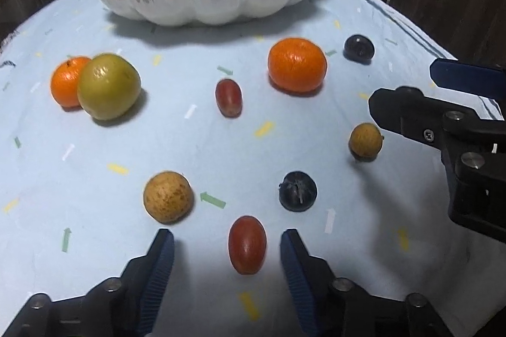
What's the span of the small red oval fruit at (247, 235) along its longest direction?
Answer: 3 centimetres
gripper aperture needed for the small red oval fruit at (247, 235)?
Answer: 2 centimetres
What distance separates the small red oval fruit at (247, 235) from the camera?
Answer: 12 centimetres
